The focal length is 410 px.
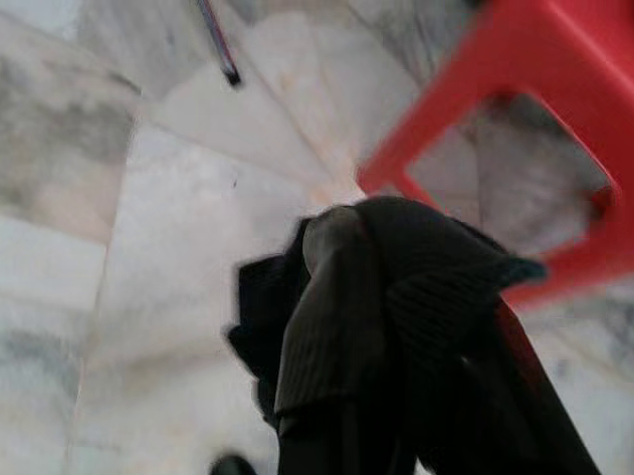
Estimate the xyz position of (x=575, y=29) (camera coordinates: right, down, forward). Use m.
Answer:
(0.214, -0.172, 0.335)

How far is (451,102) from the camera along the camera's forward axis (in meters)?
0.489

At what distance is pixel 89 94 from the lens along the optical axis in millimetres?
737

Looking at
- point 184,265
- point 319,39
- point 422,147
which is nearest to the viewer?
point 422,147

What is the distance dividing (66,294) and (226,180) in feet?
1.048

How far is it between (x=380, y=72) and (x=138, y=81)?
459 millimetres

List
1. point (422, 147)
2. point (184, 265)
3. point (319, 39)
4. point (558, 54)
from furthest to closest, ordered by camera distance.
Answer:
point (319, 39), point (184, 265), point (422, 147), point (558, 54)

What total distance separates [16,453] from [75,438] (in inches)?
3.25

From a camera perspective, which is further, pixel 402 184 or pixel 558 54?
pixel 402 184

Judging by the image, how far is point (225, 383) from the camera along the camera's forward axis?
2.134 ft

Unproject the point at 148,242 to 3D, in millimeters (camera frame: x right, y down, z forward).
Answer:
(-284, 8, 688)

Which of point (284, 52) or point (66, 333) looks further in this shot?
point (284, 52)

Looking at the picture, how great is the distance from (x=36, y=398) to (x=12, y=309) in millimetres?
144

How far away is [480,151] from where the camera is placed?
2.653 feet

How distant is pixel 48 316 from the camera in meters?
0.651

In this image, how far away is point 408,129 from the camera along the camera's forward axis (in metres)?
0.573

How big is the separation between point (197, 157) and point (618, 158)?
60.7cm

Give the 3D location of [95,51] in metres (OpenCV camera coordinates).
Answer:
(-0.413, -0.347, 0.756)

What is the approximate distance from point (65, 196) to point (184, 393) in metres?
0.388

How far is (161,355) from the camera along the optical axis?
65.1cm

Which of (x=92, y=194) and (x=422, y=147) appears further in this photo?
(x=92, y=194)

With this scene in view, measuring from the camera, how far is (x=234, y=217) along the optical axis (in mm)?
708

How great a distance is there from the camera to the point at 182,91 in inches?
29.48
